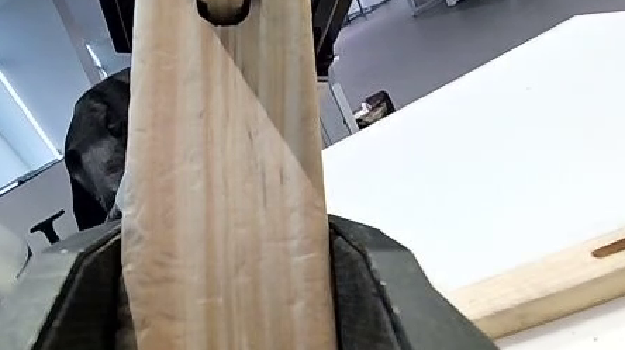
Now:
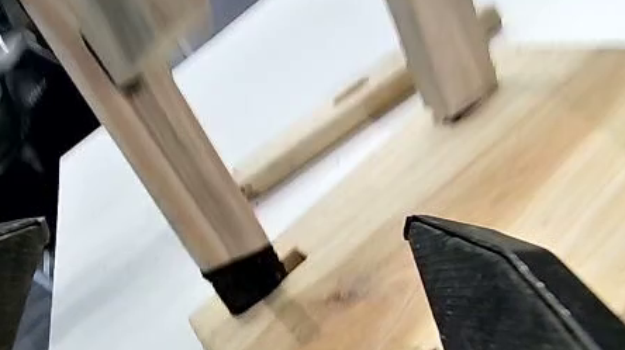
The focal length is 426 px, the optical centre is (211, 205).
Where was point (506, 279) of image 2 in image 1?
on the gripper
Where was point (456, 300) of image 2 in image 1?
on the gripper
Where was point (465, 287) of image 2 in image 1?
on the gripper
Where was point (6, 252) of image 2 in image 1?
on the gripper
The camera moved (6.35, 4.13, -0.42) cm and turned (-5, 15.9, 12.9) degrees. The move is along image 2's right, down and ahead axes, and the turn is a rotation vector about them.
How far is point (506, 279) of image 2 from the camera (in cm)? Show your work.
In image 1: it moves with the camera, so can't triangulate
Depth ≈ 6.6 cm
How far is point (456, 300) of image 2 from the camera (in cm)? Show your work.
In image 1: it moves with the camera, so can't triangulate
Depth ≈ 8.0 cm
